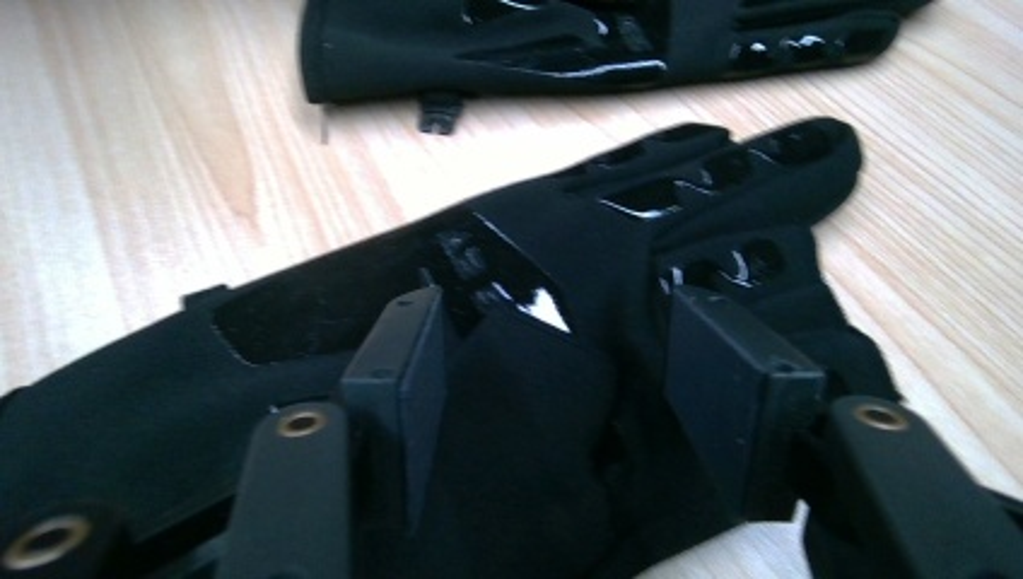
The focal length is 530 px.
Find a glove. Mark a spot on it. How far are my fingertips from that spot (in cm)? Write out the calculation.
Where the fingertips would meet: pixel (552, 319), depth ≈ 11.2 cm
Glove: pixel (466, 47), depth ≈ 16.6 cm
Forward = object depth - fingertip depth = 16.6 - 11.2 = 5.4 cm
Right of the fingertips ≈ -2.3 cm
Down from the fingertips ≈ -8.3 cm
Total distance = √(forward² + right² + down²) = √(5.4² + (-2.3)² + (-8.3)²) = 10.2 cm
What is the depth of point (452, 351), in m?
0.10
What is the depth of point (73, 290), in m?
0.14
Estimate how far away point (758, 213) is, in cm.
13.5
